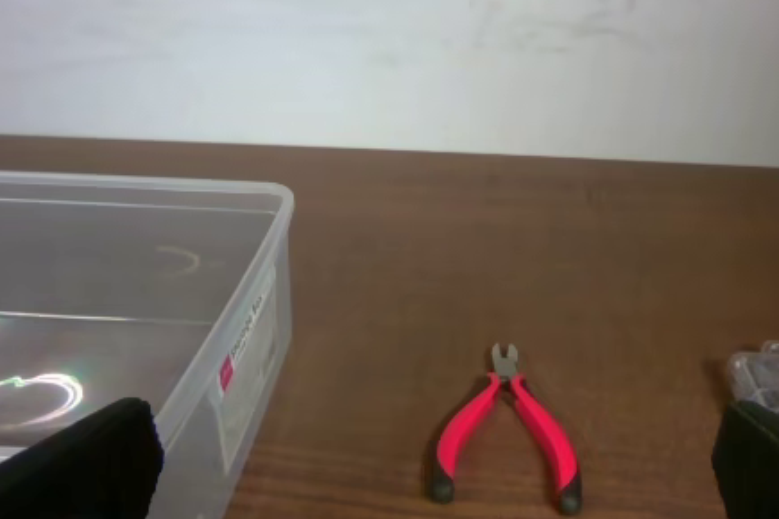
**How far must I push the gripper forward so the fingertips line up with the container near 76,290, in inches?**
The container near 76,290: 9.4 inches.

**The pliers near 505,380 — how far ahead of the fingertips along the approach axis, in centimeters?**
About 19.0 centimeters along the axis.

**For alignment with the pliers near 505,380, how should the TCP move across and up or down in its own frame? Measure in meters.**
Aligning the claw with the pliers near 505,380 in gripper coordinates takes 0.039 meters to the right and 0.151 meters down.

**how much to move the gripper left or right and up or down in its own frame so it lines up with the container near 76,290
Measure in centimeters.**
The gripper should go 22.9 centimeters to the left and 12.3 centimeters down.

